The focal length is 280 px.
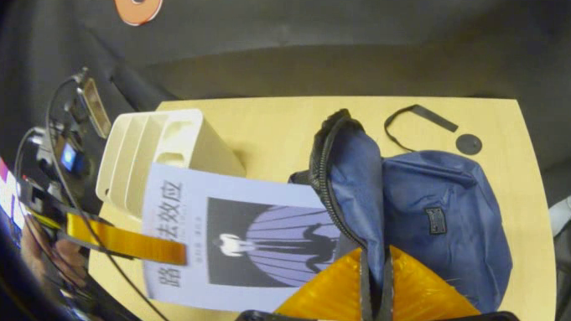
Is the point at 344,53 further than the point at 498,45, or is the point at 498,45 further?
the point at 344,53

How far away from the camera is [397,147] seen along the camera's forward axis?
498mm

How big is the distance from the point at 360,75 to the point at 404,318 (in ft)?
1.84

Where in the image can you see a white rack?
(153,153)

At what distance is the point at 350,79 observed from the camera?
0.57 meters

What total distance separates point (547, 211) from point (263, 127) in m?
0.65

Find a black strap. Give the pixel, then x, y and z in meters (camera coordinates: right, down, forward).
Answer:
[439, 120], at (0.321, -0.095, 0.494)

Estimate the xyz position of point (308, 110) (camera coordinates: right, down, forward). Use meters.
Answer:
(0.054, -0.137, 0.645)

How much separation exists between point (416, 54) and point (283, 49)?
0.28 metres

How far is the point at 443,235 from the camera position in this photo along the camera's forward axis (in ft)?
1.09

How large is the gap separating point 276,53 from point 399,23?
0.938ft

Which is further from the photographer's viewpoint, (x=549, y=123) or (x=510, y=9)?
(x=549, y=123)

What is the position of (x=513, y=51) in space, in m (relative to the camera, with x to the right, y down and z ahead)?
(0.401, -0.229, 0.321)

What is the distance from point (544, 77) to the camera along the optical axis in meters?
0.32

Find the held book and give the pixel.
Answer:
[246, 241]

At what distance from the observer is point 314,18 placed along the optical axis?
45.9 cm

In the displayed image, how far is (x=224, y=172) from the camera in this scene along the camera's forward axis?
20.71 inches

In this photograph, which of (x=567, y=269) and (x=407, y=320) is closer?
(x=407, y=320)

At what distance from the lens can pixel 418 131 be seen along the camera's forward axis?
0.50 metres

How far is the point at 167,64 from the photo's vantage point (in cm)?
73.5
